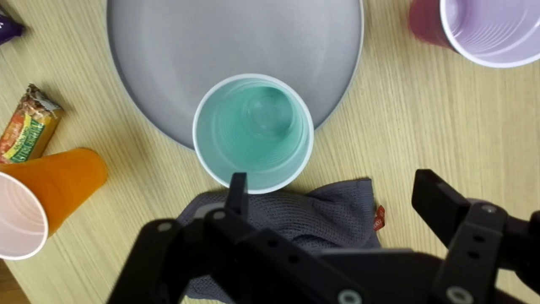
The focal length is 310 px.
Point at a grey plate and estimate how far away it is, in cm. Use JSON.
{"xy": [186, 42], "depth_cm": 33.2}
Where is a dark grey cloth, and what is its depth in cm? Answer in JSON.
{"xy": [323, 220], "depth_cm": 34.6}
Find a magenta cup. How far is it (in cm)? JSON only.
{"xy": [488, 28], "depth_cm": 27.4}
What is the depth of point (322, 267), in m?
0.080
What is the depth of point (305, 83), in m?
0.331
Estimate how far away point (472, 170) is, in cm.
34.4
